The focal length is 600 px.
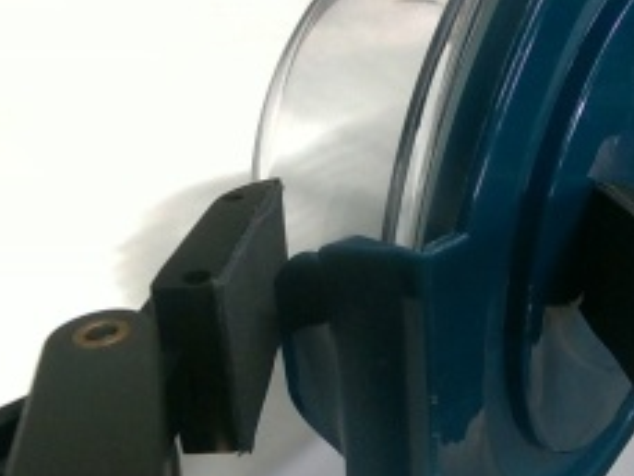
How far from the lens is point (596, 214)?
0.317ft

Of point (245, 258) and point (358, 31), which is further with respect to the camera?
point (358, 31)

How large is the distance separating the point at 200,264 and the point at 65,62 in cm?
24.9

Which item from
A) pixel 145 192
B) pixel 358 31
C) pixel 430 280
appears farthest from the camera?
pixel 145 192

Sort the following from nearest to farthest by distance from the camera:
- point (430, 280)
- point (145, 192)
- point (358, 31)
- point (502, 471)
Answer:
point (430, 280)
point (502, 471)
point (358, 31)
point (145, 192)

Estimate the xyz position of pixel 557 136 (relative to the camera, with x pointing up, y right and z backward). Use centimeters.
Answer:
(1.5, 3.6, -8.6)

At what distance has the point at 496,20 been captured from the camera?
80 mm

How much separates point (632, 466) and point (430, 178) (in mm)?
568

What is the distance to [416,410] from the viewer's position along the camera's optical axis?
83 millimetres

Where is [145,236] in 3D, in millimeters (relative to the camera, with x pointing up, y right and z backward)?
(1, -83, -310)

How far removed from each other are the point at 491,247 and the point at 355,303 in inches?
0.83

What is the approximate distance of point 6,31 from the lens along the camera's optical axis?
0.279 meters

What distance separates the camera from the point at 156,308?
0.254 feet

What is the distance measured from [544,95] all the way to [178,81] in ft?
0.876

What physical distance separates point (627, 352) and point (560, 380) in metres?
0.025

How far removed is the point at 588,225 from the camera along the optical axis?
99 millimetres

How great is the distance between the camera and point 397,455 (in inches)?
3.47

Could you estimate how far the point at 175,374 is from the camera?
0.076 metres

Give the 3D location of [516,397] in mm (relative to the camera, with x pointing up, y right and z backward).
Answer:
(-27, 34, -100)

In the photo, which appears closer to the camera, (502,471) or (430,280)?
(430,280)

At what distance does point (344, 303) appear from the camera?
0.084 m
